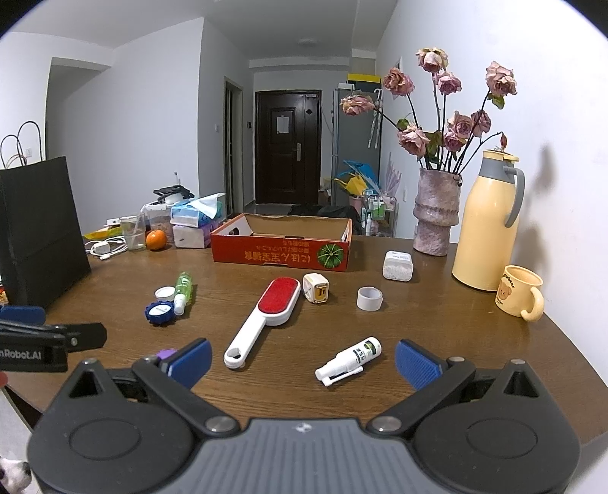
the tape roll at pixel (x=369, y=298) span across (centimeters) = 4.4
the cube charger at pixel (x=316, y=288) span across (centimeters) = 4.7
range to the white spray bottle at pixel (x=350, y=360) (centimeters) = 33.0
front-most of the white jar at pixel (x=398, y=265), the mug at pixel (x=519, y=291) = mug
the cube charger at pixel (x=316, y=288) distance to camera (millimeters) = 482
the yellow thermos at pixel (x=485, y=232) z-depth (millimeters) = 506
